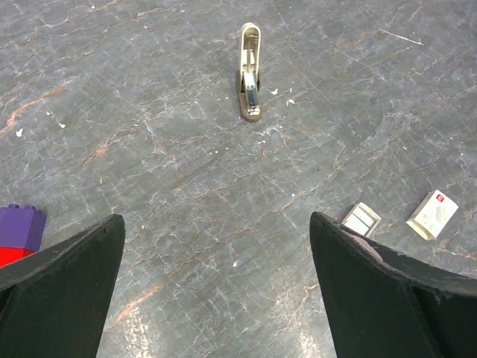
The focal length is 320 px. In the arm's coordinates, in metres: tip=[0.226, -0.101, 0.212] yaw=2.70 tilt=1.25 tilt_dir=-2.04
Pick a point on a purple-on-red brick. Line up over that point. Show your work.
Purple-on-red brick: at (20, 224)
Going straight down, the gripper lands at: (202, 267)
Error right in the image ~ -0.175 m
Error up in the image ~ 0.036 m
Image right, in the arm's axes = (cos(yaw), sin(yaw)) = (cos(2.70), sin(2.70)) = (-0.904, 0.427)
Image up, in the arm's axes = (-sin(yaw), cos(yaw)) = (-0.427, -0.904)
Move = error right * image right + error up * image up = -0.175 * (-0.904, 0.427) + 0.036 * (-0.427, -0.904) = (0.143, -0.107) m
Target = tip + move = (0.226, -0.101) + (0.143, -0.107) = (0.369, -0.208) m
Distance to move = sqrt(0.143**2 + (-0.107)**2) = 0.179 m
Lined up to begin with (within 0.02 m)? 0.179 >= 0.02, so no
